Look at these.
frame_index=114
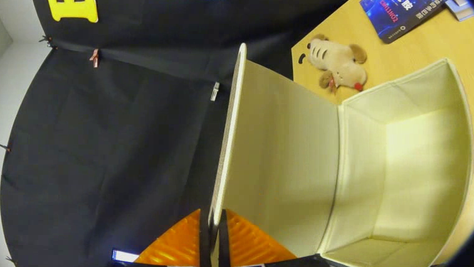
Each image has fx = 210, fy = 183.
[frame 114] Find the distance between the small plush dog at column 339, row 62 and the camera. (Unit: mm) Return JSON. {"value_mm": 448}
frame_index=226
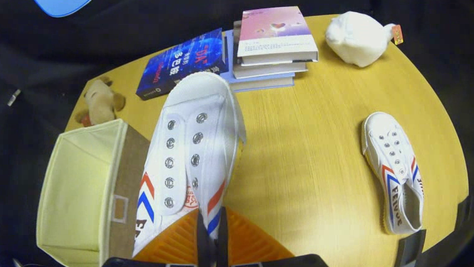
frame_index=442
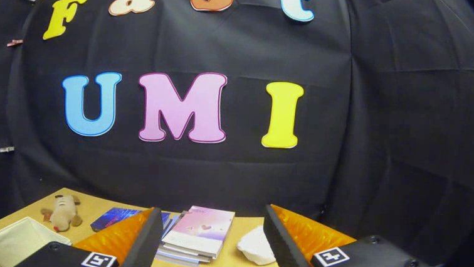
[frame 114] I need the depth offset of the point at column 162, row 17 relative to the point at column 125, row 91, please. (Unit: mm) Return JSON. {"value_mm": -204}
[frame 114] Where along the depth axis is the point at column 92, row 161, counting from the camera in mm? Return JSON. {"value_mm": 748}
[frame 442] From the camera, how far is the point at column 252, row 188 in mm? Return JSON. {"value_mm": 880}
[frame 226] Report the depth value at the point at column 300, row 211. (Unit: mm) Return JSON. {"value_mm": 301}
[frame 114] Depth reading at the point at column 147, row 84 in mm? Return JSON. {"value_mm": 929}
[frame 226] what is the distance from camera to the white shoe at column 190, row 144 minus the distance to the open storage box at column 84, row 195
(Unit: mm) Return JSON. {"value_mm": -176}
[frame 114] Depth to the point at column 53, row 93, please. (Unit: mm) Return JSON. {"value_mm": 717}
